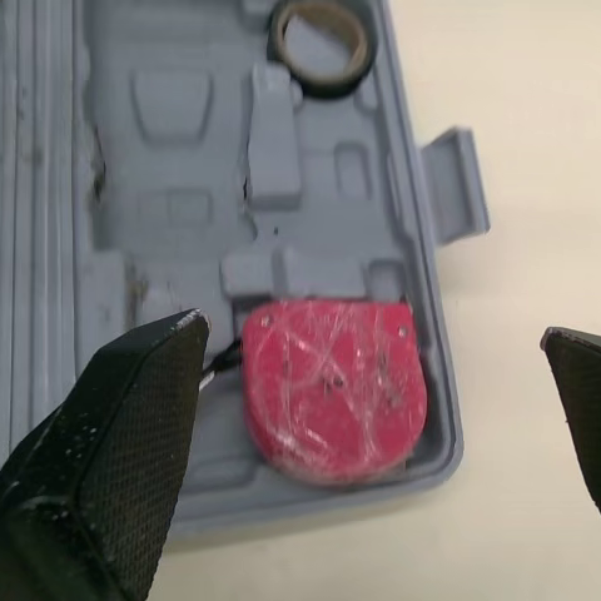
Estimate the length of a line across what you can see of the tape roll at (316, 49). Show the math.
True size ≈ 4.3 cm
Edge pixels: (268, 49), (376, 49)
Apparent size = 376 - 268 = 108 px
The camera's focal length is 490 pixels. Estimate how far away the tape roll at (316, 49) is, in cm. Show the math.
Depth = focal length × true size / apparent size = 490 × 4.3 / 108 = 19.5 cm
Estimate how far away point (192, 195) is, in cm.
16.9
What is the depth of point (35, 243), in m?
0.141
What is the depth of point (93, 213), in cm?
15.4
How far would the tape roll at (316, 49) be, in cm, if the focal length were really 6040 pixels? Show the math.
Depth = focal length × true size / apparent size = 6040 × 4.3 / 108 = 240.5 cm
